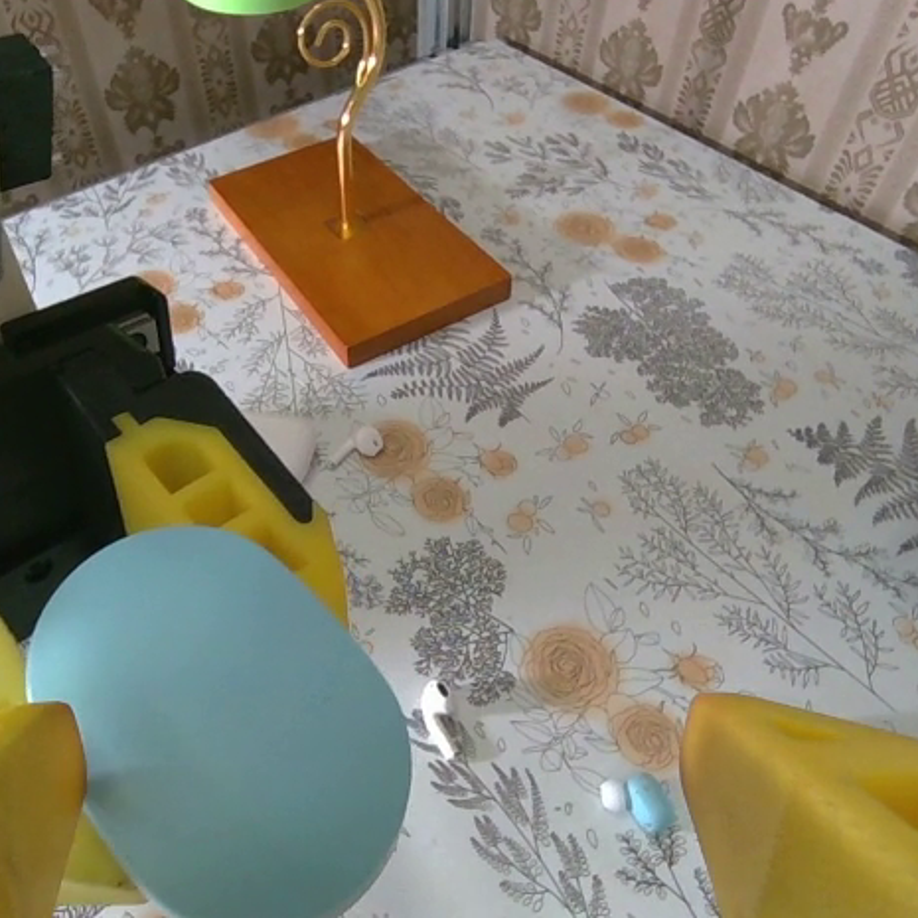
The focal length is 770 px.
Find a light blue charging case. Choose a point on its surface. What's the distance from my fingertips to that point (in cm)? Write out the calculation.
Where the fingertips would meet: at (382, 737), depth ~ 9.3 cm
Light blue charging case: at (245, 745), depth ~ 9.7 cm
Forward = object depth - fingertip depth = 9.7 - 9.3 = 0.4 cm
Right of the fingertips ~ -1.7 cm
Down from the fingertips ~ 0.2 cm
Distance = sqrt(forward**2 + right**2 + down**2) = sqrt(0.4**2 + (-1.7)**2 + 0.2**2) = 1.8 cm
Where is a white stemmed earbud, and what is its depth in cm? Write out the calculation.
Pixel: (435, 701)
Edge pixels: (434, 681), (442, 756)
Apparent span = sqrt((442 - 434)**2 + (756 - 681)**2) = 75 px
Actual span ~ 3.0 cm
Depth = focal length * actual span / apparent span = 770 * 3.0 / 75 = 30.8 cm
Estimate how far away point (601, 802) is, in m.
0.30
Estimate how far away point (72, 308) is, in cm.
15.9
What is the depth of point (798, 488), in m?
0.40
